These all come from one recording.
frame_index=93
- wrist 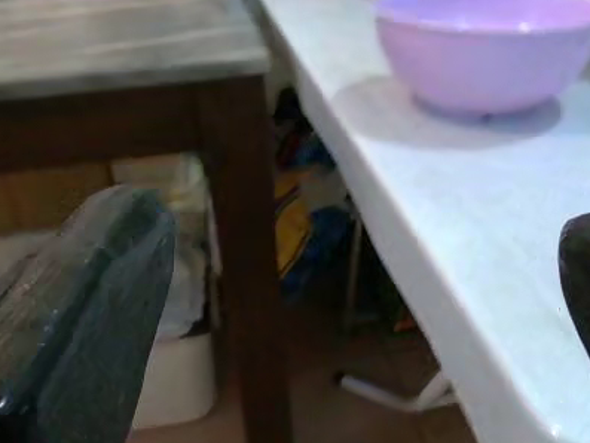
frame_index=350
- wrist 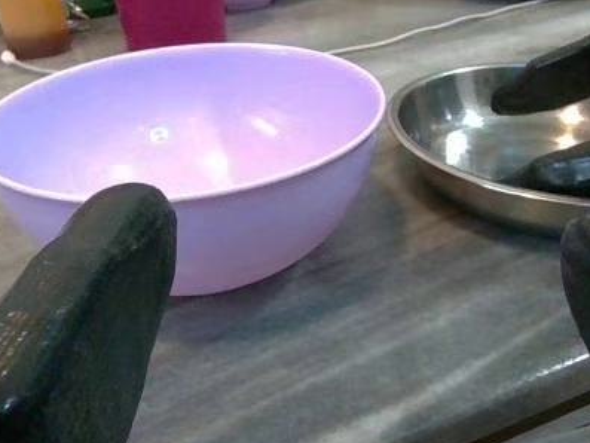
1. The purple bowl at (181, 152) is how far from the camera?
About 271 mm
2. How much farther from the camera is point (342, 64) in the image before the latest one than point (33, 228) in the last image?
286 mm
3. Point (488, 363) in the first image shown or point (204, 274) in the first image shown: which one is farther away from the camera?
Point (204, 274) in the first image shown
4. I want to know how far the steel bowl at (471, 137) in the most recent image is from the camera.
About 296 mm
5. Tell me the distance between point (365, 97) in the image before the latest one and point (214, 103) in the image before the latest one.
About 169 mm
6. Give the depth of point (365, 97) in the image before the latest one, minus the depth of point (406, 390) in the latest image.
229 mm
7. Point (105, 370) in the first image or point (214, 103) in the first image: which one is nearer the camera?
Point (105, 370) in the first image
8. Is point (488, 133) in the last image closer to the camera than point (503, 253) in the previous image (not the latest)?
No
